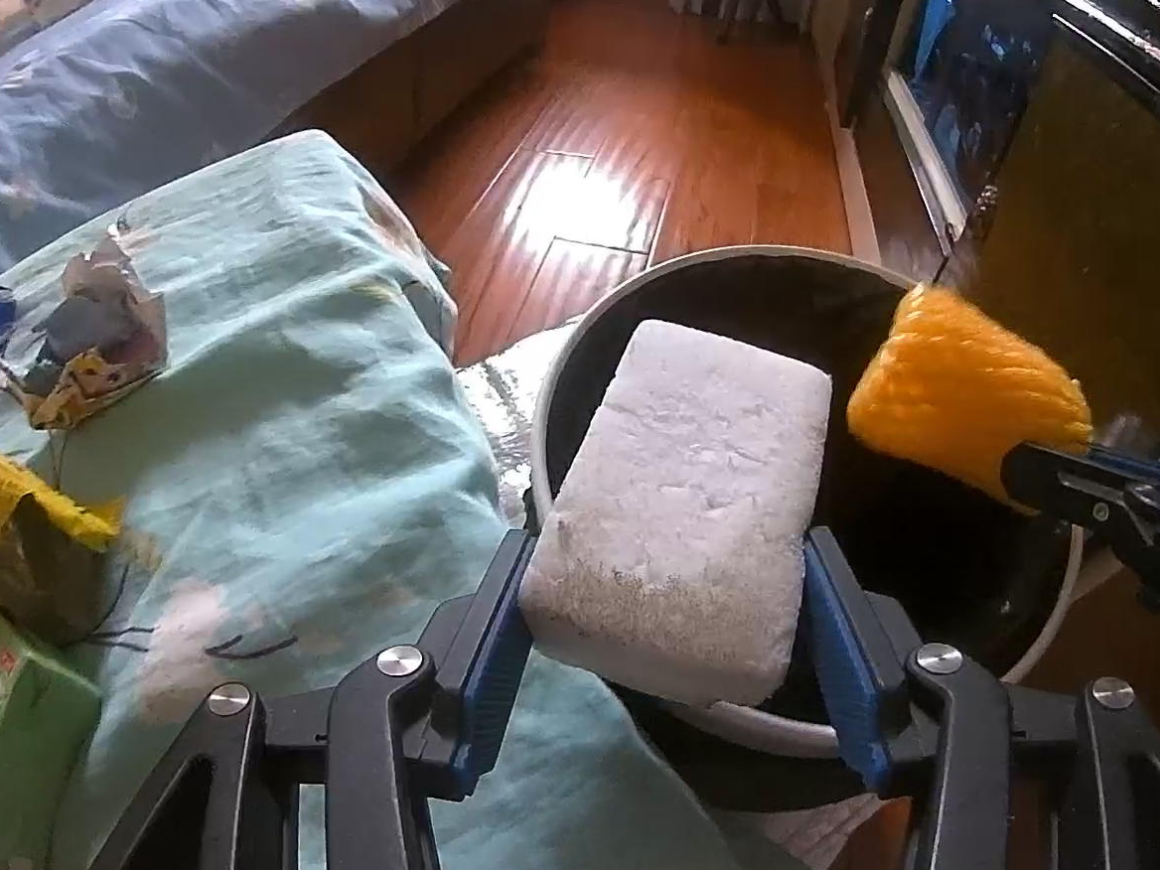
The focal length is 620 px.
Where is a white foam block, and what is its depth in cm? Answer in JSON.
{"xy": [659, 583], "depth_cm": 10.4}
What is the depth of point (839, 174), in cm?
127.9
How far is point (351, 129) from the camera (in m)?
0.771
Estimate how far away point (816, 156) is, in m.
1.319
